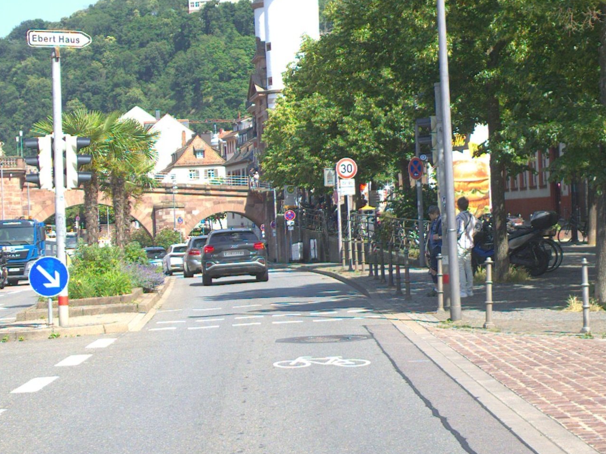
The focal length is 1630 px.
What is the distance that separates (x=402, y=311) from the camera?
2620cm

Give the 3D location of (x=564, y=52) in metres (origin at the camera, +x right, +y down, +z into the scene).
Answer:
(3.86, -2.56, 24.18)

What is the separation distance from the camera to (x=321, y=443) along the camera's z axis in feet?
36.3

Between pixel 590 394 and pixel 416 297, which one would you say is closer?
pixel 590 394

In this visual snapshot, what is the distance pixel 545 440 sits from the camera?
10.7m

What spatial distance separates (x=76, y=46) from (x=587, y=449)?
699 inches

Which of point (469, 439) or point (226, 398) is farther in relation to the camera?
point (226, 398)

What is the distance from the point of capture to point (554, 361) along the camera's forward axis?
53.9 feet

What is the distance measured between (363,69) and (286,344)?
11.9 m

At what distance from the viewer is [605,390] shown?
13.4 metres

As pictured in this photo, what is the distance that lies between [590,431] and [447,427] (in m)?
1.14

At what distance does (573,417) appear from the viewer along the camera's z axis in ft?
39.0

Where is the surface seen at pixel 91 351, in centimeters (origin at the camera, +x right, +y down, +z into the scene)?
(-266, 156, 2048)

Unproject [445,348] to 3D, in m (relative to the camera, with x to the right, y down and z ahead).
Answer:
(1.60, 1.36, 18.41)

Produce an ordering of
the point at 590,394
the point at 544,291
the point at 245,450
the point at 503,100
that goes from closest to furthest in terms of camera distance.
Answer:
the point at 245,450 → the point at 590,394 → the point at 544,291 → the point at 503,100

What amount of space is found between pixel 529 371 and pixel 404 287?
17.0m

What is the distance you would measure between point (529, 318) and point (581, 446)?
12888 millimetres

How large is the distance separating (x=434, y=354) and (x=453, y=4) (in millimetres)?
6194

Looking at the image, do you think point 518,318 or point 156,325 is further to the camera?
point 156,325

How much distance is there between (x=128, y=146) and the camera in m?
35.7

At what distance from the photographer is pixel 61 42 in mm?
26210

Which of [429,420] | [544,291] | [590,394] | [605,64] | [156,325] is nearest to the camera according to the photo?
[429,420]

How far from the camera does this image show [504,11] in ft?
83.1
